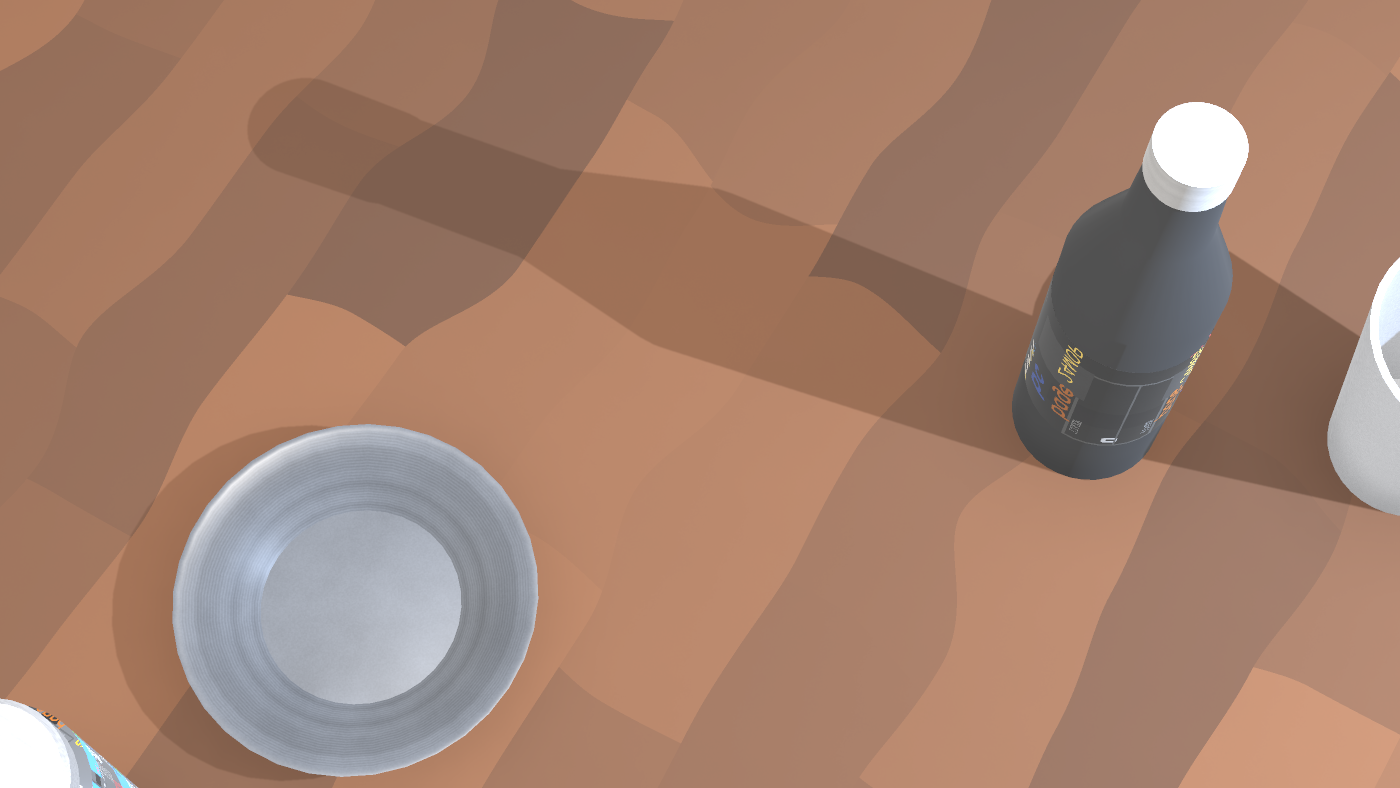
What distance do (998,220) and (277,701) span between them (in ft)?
1.17

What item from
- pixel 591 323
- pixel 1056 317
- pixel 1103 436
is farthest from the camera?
pixel 591 323

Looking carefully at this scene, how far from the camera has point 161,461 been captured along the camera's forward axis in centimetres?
91.4

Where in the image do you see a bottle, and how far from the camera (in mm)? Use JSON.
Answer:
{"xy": [1132, 302], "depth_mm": 767}

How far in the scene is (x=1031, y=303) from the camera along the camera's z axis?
93.8cm

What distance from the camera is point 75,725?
874 mm

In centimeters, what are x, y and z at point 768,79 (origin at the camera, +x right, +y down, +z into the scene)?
(3.0, -13.6, 97.7)

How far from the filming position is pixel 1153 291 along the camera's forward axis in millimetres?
760

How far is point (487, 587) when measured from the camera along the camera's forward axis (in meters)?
0.88

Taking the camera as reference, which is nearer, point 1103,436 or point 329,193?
point 1103,436

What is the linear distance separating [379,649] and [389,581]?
0.03 m

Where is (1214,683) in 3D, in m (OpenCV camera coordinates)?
(0.200, 0.112, 0.879)

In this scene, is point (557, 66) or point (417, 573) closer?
point (417, 573)

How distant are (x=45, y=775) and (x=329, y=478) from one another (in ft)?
0.67

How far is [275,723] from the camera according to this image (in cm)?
86.1

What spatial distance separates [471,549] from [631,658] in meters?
0.08

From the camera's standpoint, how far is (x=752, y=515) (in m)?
0.91

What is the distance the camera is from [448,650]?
34.66 inches
